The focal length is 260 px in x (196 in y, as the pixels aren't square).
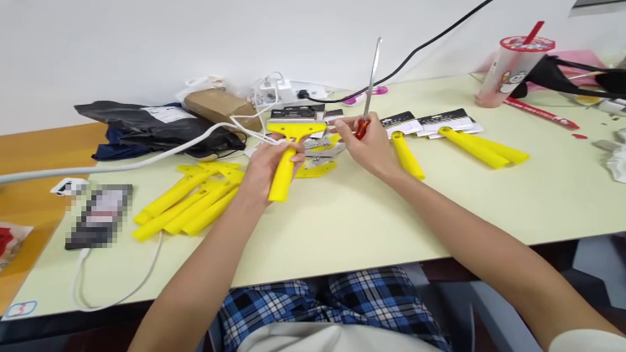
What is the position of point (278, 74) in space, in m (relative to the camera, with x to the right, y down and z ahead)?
(-0.085, -0.323, 0.618)

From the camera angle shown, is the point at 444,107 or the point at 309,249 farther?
the point at 444,107

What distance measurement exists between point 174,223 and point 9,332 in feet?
2.04

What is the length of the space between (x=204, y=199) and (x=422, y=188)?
37.6 centimetres

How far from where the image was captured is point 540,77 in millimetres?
551

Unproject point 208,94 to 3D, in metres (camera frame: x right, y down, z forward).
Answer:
(-0.244, -0.250, 0.601)

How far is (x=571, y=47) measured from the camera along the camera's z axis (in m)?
0.67

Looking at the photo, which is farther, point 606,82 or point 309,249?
point 606,82

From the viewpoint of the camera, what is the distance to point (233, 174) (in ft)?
1.70

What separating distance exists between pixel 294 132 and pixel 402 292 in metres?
0.45

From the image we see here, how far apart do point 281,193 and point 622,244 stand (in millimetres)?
900

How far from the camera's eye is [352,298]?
533 mm

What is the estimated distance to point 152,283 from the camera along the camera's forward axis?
41.5 centimetres

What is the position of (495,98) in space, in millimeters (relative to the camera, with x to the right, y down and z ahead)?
(423, -237, 606)

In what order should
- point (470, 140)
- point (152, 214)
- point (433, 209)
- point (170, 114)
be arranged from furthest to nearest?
point (170, 114)
point (470, 140)
point (152, 214)
point (433, 209)

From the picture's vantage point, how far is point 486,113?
0.61m

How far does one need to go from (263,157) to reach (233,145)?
0.686 feet

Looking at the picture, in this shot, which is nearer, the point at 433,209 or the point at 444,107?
the point at 433,209

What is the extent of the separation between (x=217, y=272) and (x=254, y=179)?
174 mm

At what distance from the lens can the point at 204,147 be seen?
20.75 inches

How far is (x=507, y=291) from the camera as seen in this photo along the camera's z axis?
340 mm

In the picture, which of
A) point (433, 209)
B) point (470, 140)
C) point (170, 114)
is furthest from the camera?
point (170, 114)

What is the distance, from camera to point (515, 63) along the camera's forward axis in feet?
1.69
